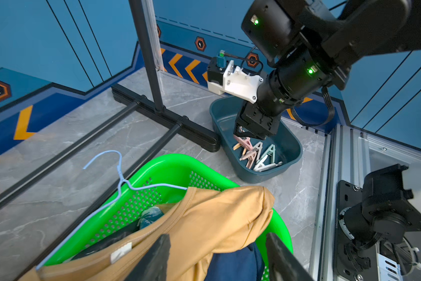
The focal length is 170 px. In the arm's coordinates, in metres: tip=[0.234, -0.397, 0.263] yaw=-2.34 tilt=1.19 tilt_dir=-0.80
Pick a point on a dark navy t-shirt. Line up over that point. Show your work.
Dark navy t-shirt: pixel (230, 270)
Where the gripper would land: (210, 276)
Error right in the image ~ 0.027 m
Error up in the image ~ 0.007 m
Image right, in the arm's axes = (cos(yaw), sin(yaw)) = (cos(-2.34), sin(-2.34)) = (-0.696, -0.718)
Image up, in the arm's axes = (-sin(yaw), cos(yaw)) = (0.718, -0.696)
Move = error right * image right + error up * image up = 0.027 * (-0.696, -0.718) + 0.007 * (0.718, -0.696) = (-0.014, -0.024) m
Goal = tip + move = (0.234, -0.397) + (-0.014, -0.024) = (0.220, -0.421) m
Length of the move = sqrt((-0.014)**2 + (-0.024)**2) = 0.028 m
Lined up before the move (within 0.02 m)? 0.028 >= 0.02, so no
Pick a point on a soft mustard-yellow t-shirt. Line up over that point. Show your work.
Soft mustard-yellow t-shirt: pixel (218, 212)
Where the gripper would land: (210, 276)
Error right in the image ~ 0.008 m
Error up in the image ~ 0.065 m
Image right, in the arm's axes = (cos(yaw), sin(yaw)) = (cos(-2.34), sin(-2.34)) = (-0.696, -0.718)
Image up, in the arm's axes = (-sin(yaw), cos(yaw)) = (0.718, -0.696)
Move = error right * image right + error up * image up = 0.008 * (-0.696, -0.718) + 0.065 * (0.718, -0.696) = (0.041, -0.051) m
Goal = tip + move = (0.234, -0.397) + (0.041, -0.051) = (0.275, -0.448) m
Length of the move = sqrt(0.041**2 + (-0.051)**2) = 0.065 m
Lined up before the move (within 0.02 m)? 0.065 >= 0.02, so no
